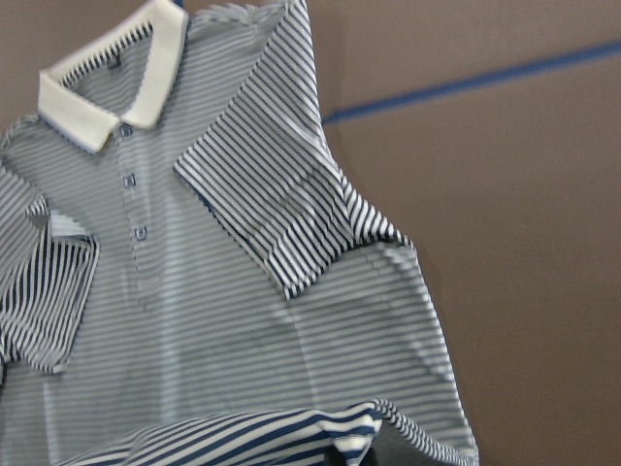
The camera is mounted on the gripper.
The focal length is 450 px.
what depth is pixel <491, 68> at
34.1 cm
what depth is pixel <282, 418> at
16.5 cm
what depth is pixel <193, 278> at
39.0 cm
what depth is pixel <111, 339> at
40.8 cm
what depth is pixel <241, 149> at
38.5 cm
